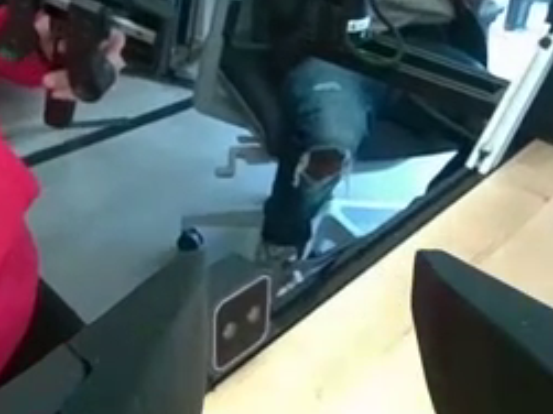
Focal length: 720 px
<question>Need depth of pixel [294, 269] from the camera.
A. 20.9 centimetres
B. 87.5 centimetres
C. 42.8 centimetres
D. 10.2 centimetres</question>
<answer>C</answer>
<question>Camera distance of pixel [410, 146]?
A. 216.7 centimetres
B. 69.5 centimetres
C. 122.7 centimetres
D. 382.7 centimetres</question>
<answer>C</answer>
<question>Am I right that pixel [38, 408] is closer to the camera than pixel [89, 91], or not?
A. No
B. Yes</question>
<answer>B</answer>
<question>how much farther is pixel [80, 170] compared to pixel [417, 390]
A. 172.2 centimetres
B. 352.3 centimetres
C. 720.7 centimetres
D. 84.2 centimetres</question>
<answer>A</answer>
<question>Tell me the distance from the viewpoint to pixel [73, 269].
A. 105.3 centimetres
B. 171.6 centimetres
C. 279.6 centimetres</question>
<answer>B</answer>
